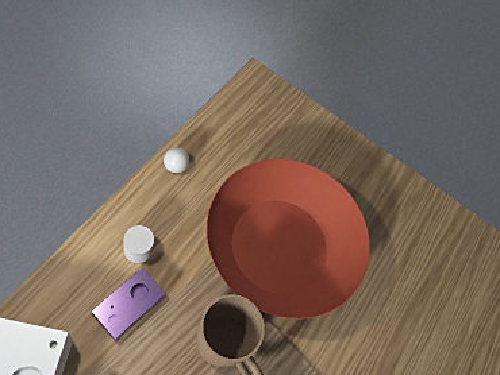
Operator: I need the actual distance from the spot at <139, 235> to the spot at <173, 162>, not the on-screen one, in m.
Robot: 0.127 meters.
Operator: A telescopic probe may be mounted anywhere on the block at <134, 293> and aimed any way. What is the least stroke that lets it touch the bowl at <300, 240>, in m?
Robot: 0.077 meters.
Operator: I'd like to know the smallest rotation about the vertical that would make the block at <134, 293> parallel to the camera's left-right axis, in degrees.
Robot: 46 degrees.
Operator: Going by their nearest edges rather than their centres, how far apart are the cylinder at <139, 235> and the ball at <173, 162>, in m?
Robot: 0.106 meters.
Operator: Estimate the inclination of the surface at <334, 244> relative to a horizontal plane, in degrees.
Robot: 44 degrees.
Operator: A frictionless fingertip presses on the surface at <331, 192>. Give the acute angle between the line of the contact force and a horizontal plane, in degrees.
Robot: 35 degrees.
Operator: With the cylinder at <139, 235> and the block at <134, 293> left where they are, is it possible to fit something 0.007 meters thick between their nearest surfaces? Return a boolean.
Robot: True
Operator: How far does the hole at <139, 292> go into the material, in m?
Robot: 0.013 meters.
